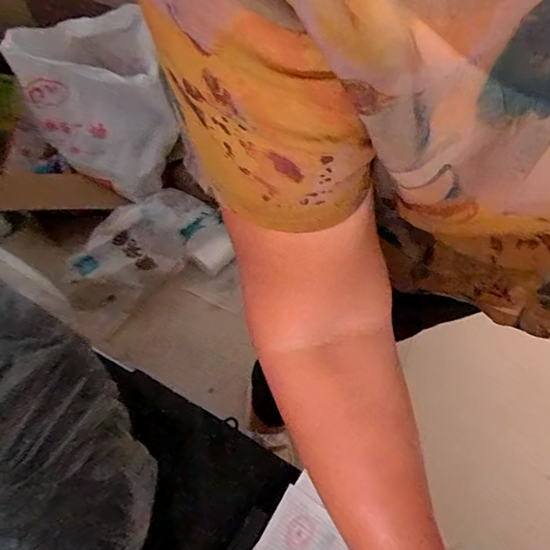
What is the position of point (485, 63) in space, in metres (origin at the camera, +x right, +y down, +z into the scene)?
(0.070, -0.070, 0.153)

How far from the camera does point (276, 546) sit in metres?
0.60

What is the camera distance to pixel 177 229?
3.830ft

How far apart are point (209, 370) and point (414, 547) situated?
3.036 feet

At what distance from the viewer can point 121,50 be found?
33.36 inches

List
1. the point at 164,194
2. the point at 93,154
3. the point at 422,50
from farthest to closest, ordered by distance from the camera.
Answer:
the point at 164,194, the point at 93,154, the point at 422,50

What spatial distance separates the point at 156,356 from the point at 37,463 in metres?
0.83

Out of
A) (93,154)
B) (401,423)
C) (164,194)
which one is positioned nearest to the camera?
(401,423)

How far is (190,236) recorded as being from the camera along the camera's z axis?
1178mm

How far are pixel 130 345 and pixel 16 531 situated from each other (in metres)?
0.84

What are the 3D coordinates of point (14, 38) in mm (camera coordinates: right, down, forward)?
(-504, -458, 890)

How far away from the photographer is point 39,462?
329mm

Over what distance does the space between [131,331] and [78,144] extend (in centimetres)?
45.2

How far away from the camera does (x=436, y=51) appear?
0.15m

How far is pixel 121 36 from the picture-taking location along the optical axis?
2.794 ft

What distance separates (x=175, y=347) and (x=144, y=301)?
14.0 centimetres

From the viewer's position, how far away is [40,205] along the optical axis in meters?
1.08

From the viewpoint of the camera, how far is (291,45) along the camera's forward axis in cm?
15.5

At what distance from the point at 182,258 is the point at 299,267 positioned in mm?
1002

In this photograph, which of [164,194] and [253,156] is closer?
[253,156]

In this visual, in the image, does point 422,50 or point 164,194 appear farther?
point 164,194

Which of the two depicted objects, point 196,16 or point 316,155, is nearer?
point 196,16

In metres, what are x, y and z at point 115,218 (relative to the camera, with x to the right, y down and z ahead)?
(-0.385, -0.137, 1.112)
